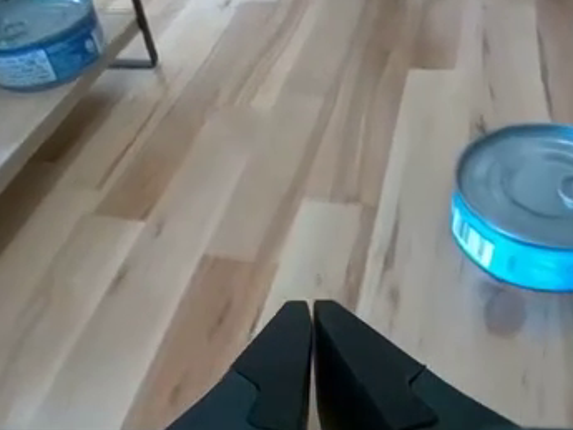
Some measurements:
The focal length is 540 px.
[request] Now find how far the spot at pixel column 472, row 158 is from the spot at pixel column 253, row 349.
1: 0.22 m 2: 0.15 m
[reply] 1
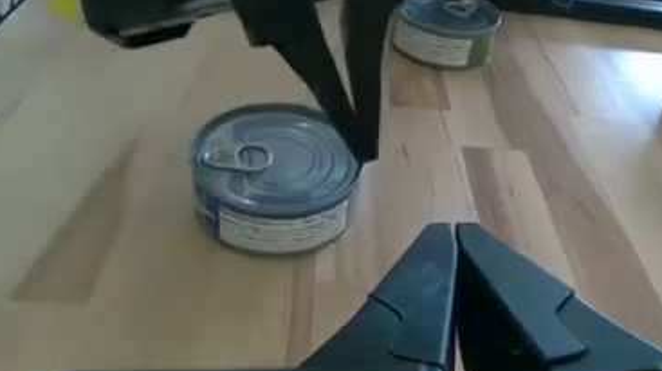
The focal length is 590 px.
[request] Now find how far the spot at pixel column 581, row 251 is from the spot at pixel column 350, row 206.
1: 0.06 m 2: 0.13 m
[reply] 2
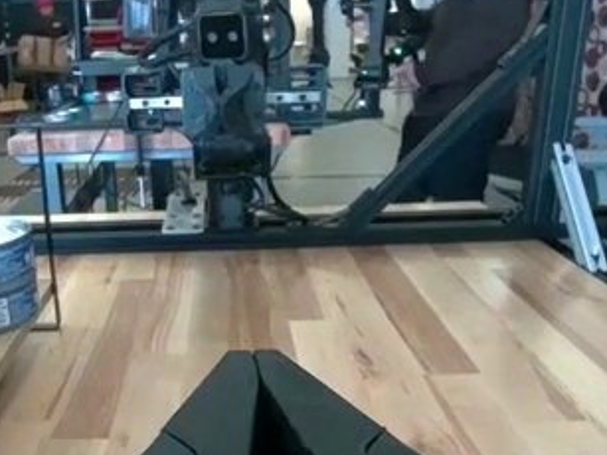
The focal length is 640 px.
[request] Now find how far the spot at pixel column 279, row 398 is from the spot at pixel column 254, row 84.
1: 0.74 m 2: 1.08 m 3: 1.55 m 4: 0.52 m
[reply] 4
